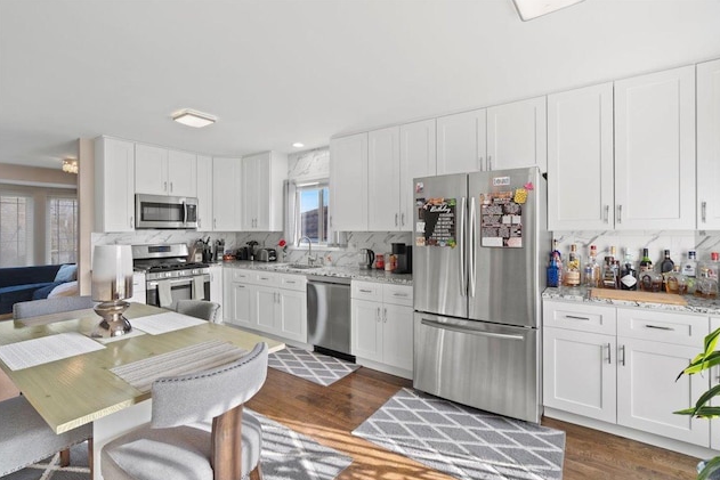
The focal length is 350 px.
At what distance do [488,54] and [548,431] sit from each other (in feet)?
8.02

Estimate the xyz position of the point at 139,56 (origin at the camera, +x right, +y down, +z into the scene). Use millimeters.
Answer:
(-1346, -1123, 2162)

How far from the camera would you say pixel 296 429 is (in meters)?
2.38

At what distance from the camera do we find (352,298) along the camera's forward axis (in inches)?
136

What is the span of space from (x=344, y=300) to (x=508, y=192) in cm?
186

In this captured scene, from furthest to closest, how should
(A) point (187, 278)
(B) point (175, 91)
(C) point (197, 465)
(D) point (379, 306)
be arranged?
(A) point (187, 278), (D) point (379, 306), (B) point (175, 91), (C) point (197, 465)

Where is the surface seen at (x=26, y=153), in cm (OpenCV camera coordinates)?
(-459, -120, 487)

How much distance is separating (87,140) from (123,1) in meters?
3.06

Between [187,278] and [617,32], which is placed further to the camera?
[187,278]

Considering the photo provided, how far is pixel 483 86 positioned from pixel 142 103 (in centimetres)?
272

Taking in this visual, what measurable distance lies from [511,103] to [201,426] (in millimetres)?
3008

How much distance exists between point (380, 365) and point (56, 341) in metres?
2.44

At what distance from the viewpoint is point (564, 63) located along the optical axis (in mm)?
2264

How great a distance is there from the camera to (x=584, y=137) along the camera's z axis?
2600 millimetres

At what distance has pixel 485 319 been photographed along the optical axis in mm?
2527

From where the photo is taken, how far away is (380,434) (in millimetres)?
2309

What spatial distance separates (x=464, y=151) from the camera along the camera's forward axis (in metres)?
3.09

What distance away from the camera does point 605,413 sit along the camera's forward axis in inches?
90.2

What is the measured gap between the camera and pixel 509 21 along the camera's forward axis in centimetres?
180

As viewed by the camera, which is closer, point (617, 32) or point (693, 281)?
point (617, 32)

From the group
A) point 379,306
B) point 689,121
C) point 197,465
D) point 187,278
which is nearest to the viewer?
point 197,465

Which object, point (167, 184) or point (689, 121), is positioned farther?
point (167, 184)

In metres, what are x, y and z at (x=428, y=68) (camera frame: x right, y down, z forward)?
(0.45, -1.13, 2.34)
